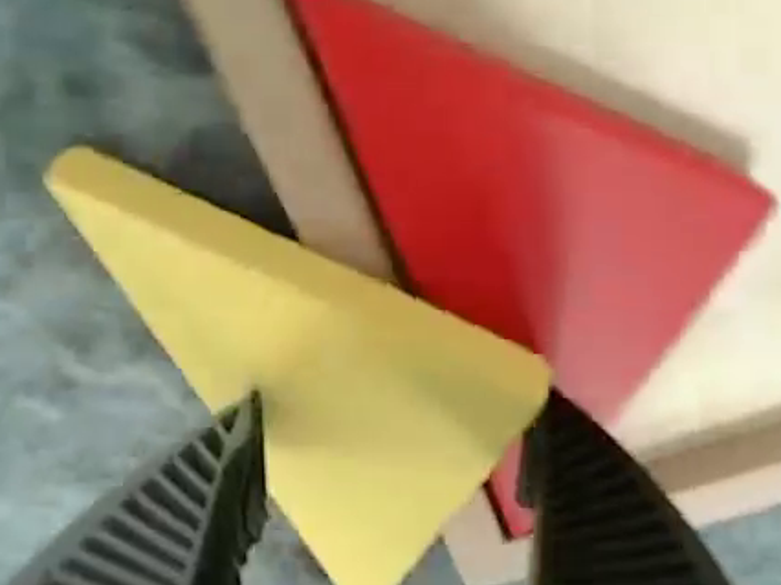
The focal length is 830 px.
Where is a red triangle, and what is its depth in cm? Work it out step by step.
Pixel: (541, 217)
Edge pixels: (310, 48), (694, 311)
Apparent span = sqrt((694 - 310)**2 + (311 - 48)**2) = 465 px
Real span ~ 6.3 cm
Distance from the camera = focal length * real span / apparent span = 830 * 6.3 / 465 = 11.2 cm
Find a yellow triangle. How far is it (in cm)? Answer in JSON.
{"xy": [319, 365], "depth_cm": 11.1}
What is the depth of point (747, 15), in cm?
9.8
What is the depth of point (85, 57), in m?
0.099
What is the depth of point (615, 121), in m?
0.103
